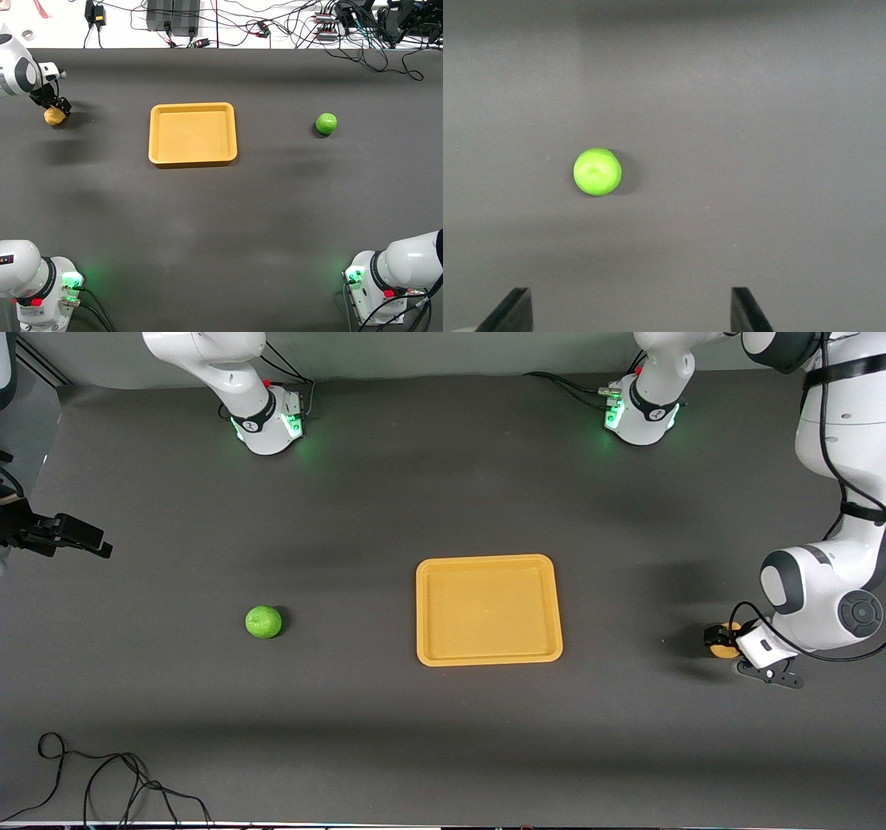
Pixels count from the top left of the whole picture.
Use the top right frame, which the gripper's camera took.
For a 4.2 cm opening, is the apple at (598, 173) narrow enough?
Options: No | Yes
No
